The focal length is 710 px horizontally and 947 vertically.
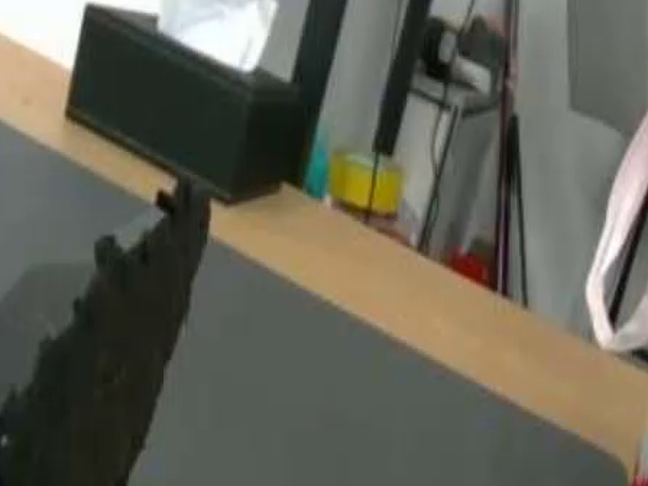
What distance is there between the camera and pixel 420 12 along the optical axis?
4.842 feet

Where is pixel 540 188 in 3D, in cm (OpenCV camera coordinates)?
(90.9, -17.1, 285.9)

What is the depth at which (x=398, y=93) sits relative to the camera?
1.51 meters

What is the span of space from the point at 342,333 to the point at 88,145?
328 millimetres

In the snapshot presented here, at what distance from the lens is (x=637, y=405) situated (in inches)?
25.80

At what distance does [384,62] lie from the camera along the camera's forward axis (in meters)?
1.45

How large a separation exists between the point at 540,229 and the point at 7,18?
2308 millimetres

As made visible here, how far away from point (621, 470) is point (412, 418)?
175 mm

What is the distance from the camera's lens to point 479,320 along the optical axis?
70.5 cm

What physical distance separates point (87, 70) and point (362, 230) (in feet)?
1.04

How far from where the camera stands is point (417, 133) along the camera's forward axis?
187.5 cm

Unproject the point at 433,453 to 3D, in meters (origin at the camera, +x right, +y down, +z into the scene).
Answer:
(0.074, 0.105, 0.468)

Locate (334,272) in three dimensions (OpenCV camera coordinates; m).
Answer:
(0.013, 0.021, 0.680)

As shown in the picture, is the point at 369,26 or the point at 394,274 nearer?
the point at 394,274

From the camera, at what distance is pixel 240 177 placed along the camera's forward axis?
74.1 centimetres

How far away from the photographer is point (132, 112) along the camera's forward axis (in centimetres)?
76.3

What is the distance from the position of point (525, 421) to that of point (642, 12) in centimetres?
134.0

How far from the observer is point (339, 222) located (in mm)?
827

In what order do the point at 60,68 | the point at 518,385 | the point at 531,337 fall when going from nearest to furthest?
the point at 518,385 → the point at 531,337 → the point at 60,68

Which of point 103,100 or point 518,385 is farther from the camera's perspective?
point 103,100

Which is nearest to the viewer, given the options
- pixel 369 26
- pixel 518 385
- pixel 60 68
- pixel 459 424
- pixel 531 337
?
pixel 459 424

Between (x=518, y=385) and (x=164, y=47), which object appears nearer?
(x=518, y=385)

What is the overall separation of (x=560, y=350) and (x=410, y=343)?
0.20m
